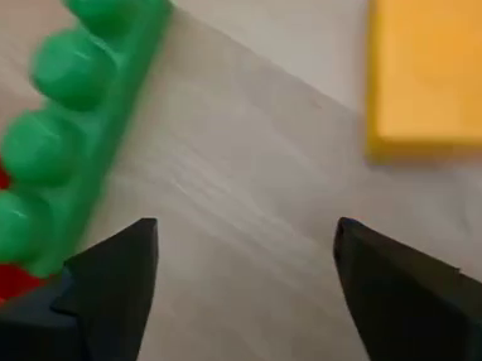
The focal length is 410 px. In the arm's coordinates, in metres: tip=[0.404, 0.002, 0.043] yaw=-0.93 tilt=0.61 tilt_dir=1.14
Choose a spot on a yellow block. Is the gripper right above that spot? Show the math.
Yellow block: at (470, 8)
Spot straight below the gripper: (281, 232)
Offset right in the picture ≈ 0.063 m
Offset up in the picture ≈ 0.066 m
Picture right, in the arm's axes = (cos(yaw), sin(yaw)) = (cos(-0.93), sin(-0.93)) = (0.598, -0.802)
Picture up, in the arm's axes = (-sin(yaw), cos(yaw)) = (0.802, 0.598)
Move = offset right × picture right + offset up × picture up = 0.063 × (0.598, -0.802) + 0.066 × (0.802, 0.598) = (0.091, -0.011) m
Target = tip + move = (0.404, 0.002) + (0.091, -0.011) = (0.495, -0.009) m
Distance to move = √(0.091² + (-0.011)²) = 0.092 m
Lined up (within 0.02 m)? 0.092 ≥ 0.02, so no
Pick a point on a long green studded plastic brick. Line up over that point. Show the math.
Long green studded plastic brick: at (27, 218)
Spot straight below the gripper: (281, 232)
Offset right in the picture ≈ -0.085 m
Offset up in the picture ≈ 0.005 m
Picture right, in the arm's axes = (cos(yaw), sin(yaw)) = (cos(-0.93), sin(-0.93)) = (0.598, -0.802)
Picture up, in the arm's axes = (-sin(yaw), cos(yaw)) = (0.802, 0.598)
Move = offset right × picture right + offset up × picture up = -0.085 × (0.598, -0.802) + 0.005 × (0.802, 0.598) = (-0.047, 0.071) m
Target = tip + move = (0.404, 0.002) + (-0.047, 0.071) = (0.357, 0.073) m
Distance to move = √((-0.047)² + 0.071²) = 0.085 m
Lined up already (within 0.02 m)? 0.085 ≥ 0.02, so no
